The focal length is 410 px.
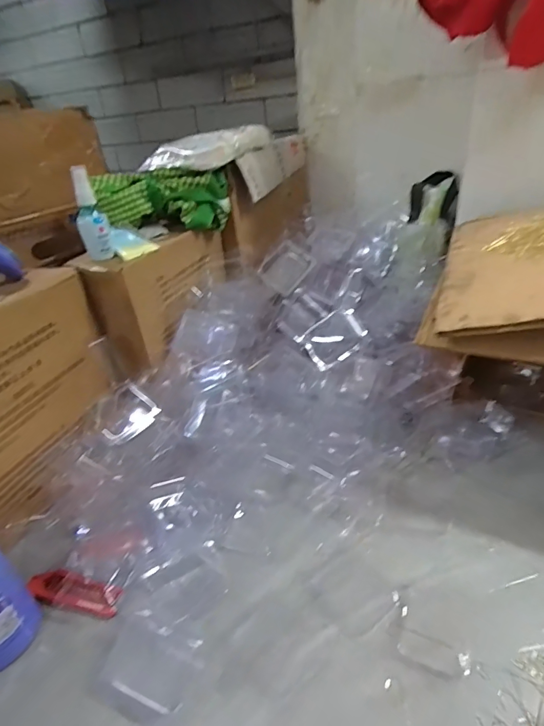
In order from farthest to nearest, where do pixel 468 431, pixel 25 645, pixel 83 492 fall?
pixel 468 431 → pixel 83 492 → pixel 25 645

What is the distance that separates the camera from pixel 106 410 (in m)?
0.596

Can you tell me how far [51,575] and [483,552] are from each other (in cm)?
48.5

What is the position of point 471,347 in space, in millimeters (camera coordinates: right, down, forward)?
(230, -17, 472)

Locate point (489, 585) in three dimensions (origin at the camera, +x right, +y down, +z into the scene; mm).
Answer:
(225, 230, 424)

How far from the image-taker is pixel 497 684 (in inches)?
13.83

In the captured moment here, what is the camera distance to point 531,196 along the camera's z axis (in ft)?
2.492

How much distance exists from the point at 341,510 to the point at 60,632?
330 mm

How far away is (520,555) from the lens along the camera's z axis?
450 mm

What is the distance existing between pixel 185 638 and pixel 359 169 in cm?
89.7

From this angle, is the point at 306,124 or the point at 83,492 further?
the point at 306,124

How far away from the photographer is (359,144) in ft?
2.872

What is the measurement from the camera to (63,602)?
1.422 feet

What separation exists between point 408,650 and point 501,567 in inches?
5.65

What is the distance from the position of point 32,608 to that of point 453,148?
101.6 cm

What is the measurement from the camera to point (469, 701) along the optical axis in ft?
1.123

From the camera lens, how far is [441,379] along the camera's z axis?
0.623m

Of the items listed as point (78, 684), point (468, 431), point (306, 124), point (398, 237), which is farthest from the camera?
point (306, 124)

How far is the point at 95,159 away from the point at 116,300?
16.05 inches

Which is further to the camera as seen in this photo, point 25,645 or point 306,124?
point 306,124

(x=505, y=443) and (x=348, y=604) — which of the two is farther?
(x=505, y=443)

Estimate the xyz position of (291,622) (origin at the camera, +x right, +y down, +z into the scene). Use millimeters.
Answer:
(19, 261, 412)

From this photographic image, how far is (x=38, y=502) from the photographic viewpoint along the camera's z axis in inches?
21.49
